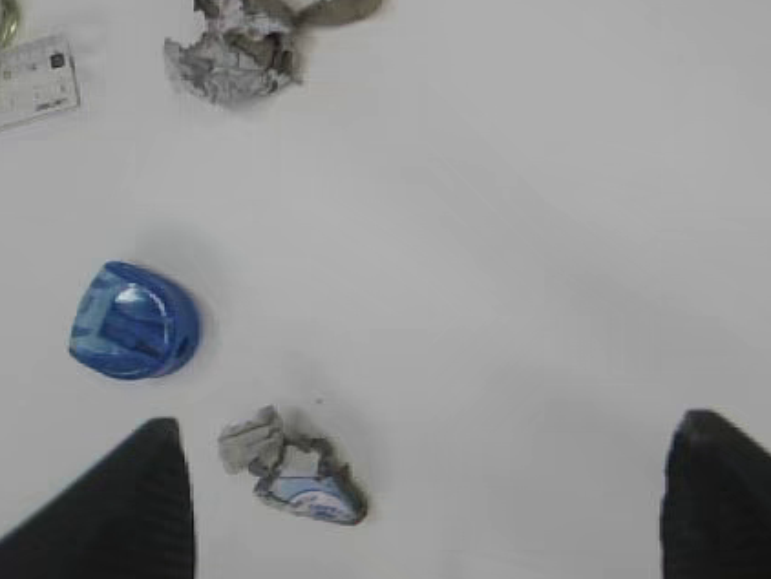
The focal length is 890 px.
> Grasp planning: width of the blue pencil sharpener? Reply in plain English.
The blue pencil sharpener is approximately 43 mm in width.
